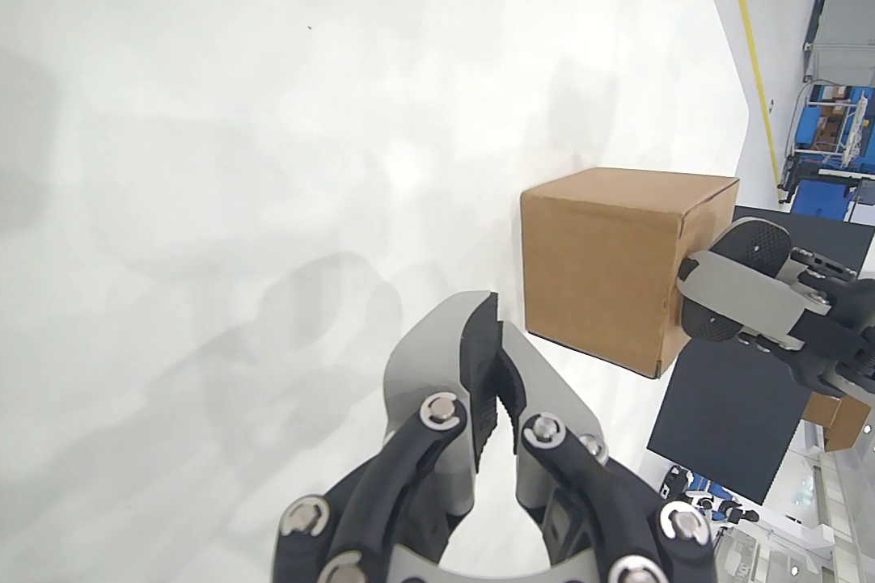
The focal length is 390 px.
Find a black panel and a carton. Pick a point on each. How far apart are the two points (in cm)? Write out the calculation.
Black panel: pixel (733, 414), depth ≈ 102.6 cm
Carton: pixel (596, 276), depth ≈ 18.4 cm
Offset in the image plane ≈ 65.2 cm
Depth offset = 102.6 - 18.4 = 84.2 cm
Straight-line distance = √(offset in the image plane² + depth offset²) = √(65.2² + 84.2²) = 106.5 cm
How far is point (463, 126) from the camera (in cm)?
15.5
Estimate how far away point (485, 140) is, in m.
0.167
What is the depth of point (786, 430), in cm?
95.4
